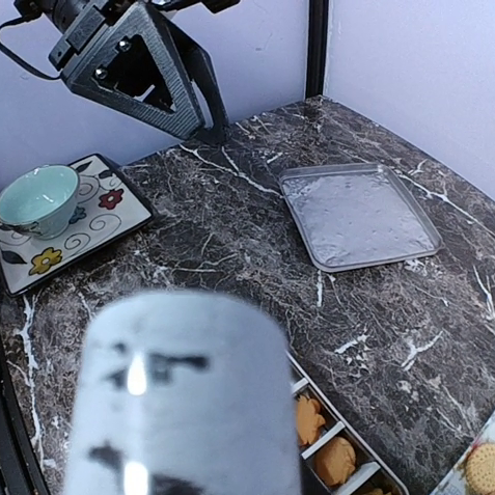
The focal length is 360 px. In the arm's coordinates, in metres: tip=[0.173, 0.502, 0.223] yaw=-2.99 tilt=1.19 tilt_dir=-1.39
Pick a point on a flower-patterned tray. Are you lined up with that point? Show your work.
Flower-patterned tray: at (110, 212)
Spot straight below the gripper: (216, 486)
Error right in the picture: about -0.133 m
Error up in the picture: about 0.329 m
Picture right, in the arm's axes = (cos(yaw), sin(yaw)) = (cos(-2.99), sin(-2.99)) = (-0.989, -0.151)
Picture up, in the arm's axes = (-sin(yaw), cos(yaw)) = (0.151, -0.989)
Move = error right * picture right + error up * picture up = -0.133 * (-0.989, -0.151) + 0.329 * (0.151, -0.989) = (0.181, -0.305) m
New position = tip + move = (0.173, 0.502) + (0.181, -0.305) = (0.354, 0.197) m
Length of the move = sqrt(0.181^2 + (-0.305)^2) = 0.355 m
Lined up (within 0.02 m)? 0.355 >= 0.02, so no
